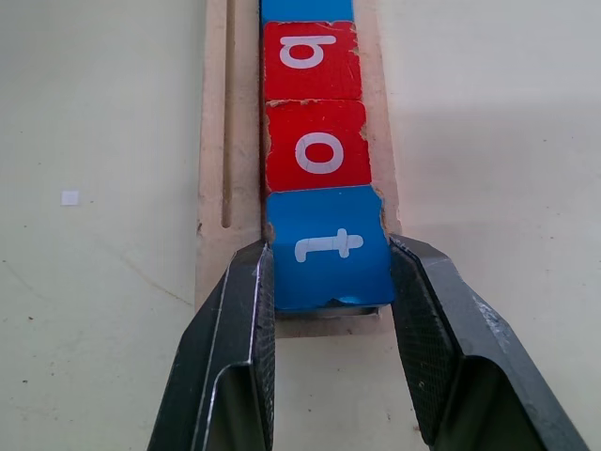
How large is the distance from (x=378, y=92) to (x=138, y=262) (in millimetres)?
91

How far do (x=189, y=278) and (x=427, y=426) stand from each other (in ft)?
0.234

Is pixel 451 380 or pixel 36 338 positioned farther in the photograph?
pixel 36 338

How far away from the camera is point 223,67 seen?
0.119 m

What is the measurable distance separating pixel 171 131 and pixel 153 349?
6.7 centimetres

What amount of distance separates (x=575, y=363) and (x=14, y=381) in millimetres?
154

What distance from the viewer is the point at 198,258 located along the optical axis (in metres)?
0.106

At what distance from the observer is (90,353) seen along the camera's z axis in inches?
4.04

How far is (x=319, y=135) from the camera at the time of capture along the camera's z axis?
0.107m

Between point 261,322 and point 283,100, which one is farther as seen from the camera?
point 283,100

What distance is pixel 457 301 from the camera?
0.066 meters

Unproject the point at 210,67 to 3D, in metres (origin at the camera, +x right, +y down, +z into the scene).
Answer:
(-0.028, -0.051, 0.120)

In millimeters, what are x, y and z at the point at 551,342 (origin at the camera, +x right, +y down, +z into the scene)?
(72, 33, 103)

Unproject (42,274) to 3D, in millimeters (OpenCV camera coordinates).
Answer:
(-75, 15, 108)

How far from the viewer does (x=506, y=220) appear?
0.113 m

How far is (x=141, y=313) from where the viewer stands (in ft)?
0.346

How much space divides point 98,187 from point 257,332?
0.266ft

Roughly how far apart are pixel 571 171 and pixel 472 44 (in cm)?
5.5

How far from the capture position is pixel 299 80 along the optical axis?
4.42 inches

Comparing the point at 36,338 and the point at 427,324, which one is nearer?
the point at 427,324

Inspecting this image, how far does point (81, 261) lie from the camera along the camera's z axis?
110 millimetres
